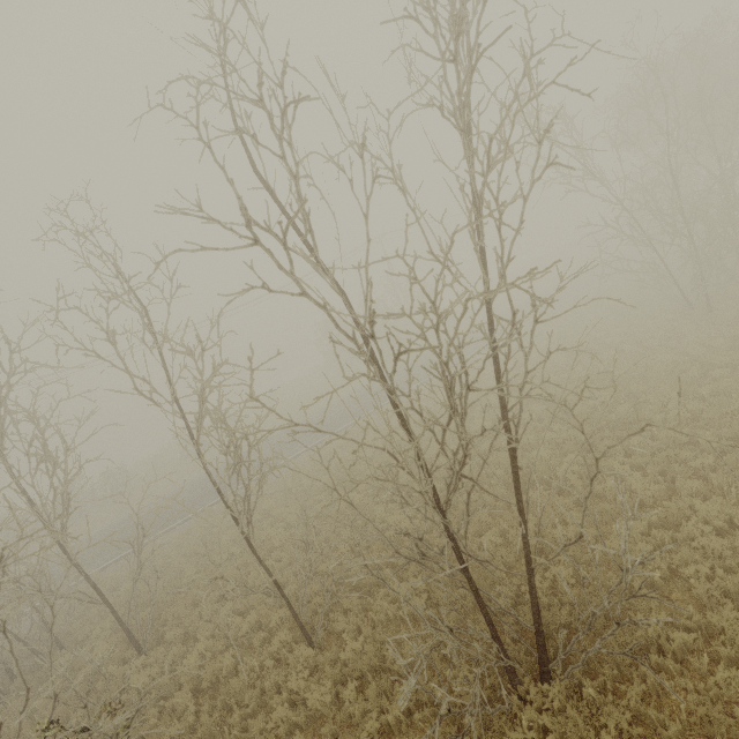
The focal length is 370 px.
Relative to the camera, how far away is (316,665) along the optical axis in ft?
27.9

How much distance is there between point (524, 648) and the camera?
6777 millimetres

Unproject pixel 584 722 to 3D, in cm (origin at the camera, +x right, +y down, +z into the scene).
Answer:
(318, 522, 546)

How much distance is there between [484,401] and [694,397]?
8.19m

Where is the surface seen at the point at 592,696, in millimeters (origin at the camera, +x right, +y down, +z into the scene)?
(3496, 5122, 5781)

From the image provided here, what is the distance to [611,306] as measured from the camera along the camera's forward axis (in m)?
22.9

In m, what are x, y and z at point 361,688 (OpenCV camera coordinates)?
(-0.15, 6.54, 7.57)

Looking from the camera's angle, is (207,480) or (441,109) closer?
(441,109)

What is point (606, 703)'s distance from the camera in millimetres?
5684

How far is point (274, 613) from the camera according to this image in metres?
10.1

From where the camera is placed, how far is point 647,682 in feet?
19.0

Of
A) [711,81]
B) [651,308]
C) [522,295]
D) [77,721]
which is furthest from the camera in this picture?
[522,295]

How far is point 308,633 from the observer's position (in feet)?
30.5

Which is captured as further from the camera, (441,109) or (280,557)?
(280,557)

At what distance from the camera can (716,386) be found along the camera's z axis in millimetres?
11445

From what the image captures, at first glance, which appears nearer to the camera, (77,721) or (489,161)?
(489,161)

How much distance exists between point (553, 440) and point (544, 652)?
7671mm

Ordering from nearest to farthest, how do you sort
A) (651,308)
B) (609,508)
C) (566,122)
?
(609,508), (566,122), (651,308)

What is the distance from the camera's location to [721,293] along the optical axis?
18.2 metres

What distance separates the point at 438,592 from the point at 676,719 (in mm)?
4057

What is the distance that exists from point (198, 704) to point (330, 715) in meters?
4.02
